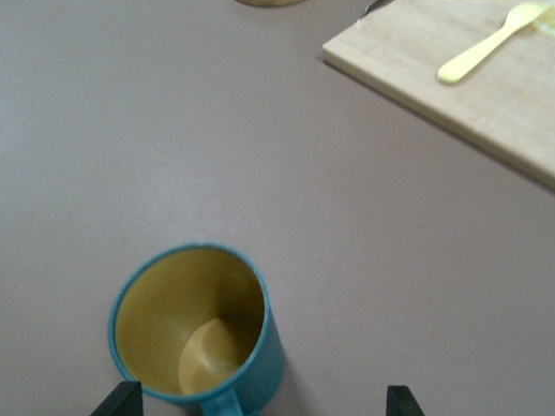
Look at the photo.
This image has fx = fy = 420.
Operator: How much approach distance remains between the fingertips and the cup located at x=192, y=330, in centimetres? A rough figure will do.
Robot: 13 centimetres
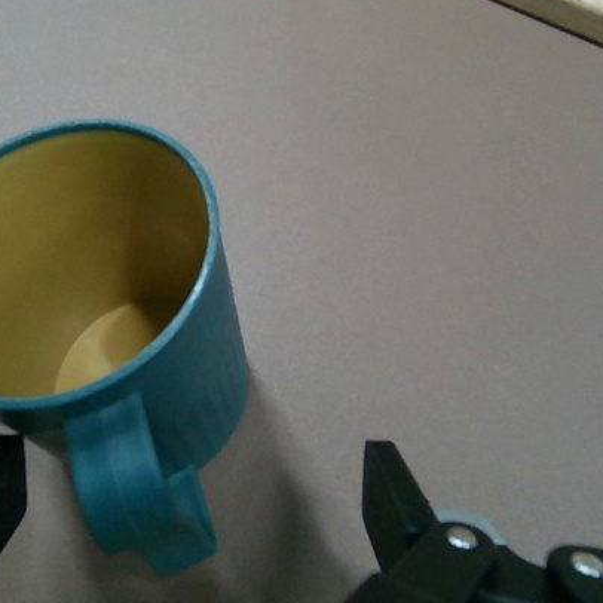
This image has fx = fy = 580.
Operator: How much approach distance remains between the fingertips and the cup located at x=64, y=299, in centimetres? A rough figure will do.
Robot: 5 centimetres
